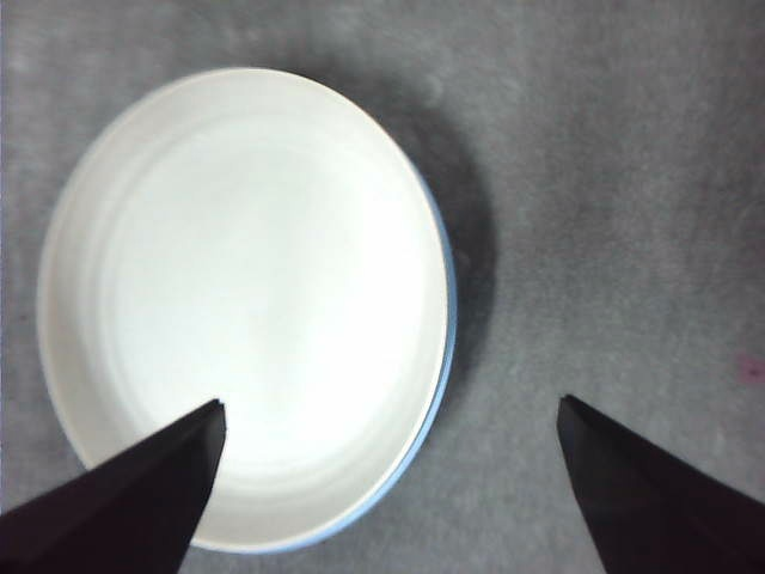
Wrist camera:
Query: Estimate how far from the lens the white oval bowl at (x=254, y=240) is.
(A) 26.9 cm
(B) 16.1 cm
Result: A
